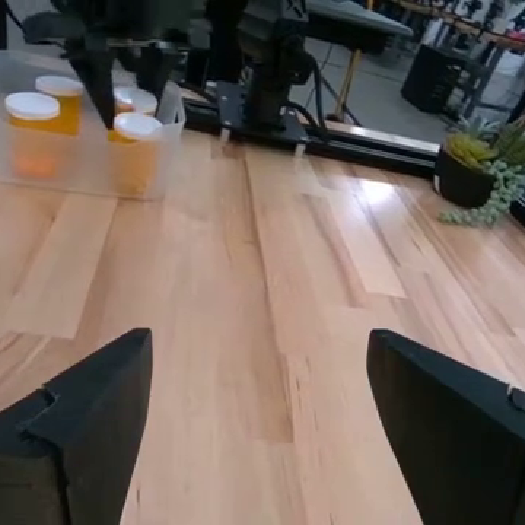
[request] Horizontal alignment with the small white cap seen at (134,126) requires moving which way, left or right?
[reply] left
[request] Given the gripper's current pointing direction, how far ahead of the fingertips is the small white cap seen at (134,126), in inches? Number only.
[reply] 13.8
